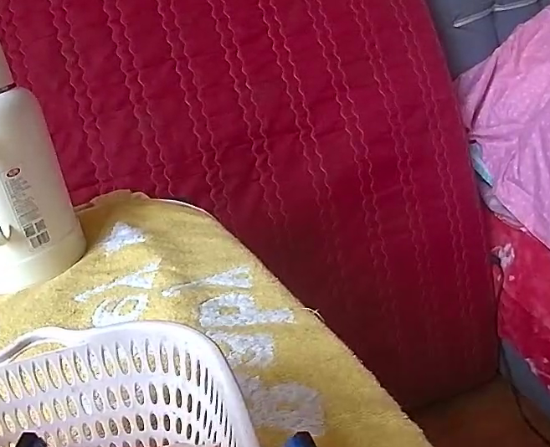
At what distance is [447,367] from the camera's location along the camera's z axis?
116.4 centimetres

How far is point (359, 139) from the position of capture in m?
1.051

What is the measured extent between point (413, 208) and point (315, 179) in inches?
9.30

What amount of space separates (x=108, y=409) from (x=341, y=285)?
0.873m

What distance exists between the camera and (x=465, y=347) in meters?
1.173

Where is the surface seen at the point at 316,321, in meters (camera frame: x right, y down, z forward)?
(0.029, 0.065, 0.345)

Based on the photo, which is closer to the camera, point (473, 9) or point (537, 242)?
point (537, 242)

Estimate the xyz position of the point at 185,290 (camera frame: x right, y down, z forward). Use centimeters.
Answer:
(-6.8, 5.1, 38.5)

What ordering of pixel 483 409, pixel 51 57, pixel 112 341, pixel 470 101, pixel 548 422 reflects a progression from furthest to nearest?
1. pixel 470 101
2. pixel 483 409
3. pixel 548 422
4. pixel 51 57
5. pixel 112 341

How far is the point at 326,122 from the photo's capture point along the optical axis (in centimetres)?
103.1

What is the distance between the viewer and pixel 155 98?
3.116ft

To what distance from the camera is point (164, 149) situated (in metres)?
0.959

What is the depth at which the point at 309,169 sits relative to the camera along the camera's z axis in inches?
40.43

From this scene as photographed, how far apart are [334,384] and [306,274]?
76.4cm

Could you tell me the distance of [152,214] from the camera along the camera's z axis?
1.774ft

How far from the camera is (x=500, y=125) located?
47.15 inches

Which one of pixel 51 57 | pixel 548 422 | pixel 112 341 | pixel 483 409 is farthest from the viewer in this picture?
pixel 483 409

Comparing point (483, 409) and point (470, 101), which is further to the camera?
point (470, 101)

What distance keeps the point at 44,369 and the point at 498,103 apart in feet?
4.217

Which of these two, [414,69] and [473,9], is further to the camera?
[473,9]

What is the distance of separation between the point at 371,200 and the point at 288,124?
0.231 metres

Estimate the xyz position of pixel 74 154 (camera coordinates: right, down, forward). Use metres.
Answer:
(-0.369, -0.139, 0.915)

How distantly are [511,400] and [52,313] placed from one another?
1140 millimetres
